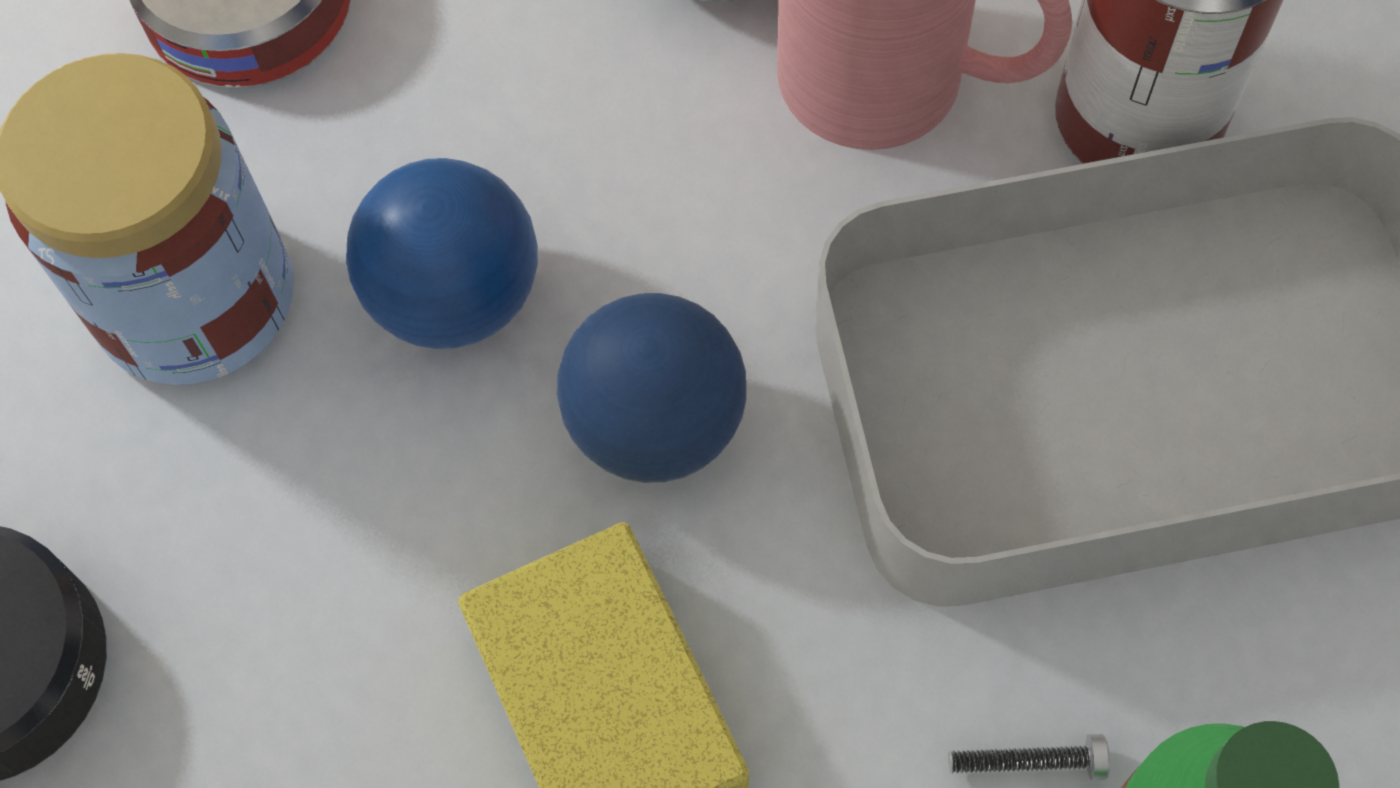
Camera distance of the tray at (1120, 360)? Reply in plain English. The z-distance from the camera to the tray at (1120, 360) is 698 mm.
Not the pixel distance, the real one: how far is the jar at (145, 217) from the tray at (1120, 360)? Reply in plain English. Taking depth into account, the jar at (145, 217) and the tray at (1120, 360) are 347 mm apart.
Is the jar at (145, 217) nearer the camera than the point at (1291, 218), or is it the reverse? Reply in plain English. Comparing the jar at (145, 217) with the point at (1291, 218), the nearer to the camera is the jar at (145, 217).
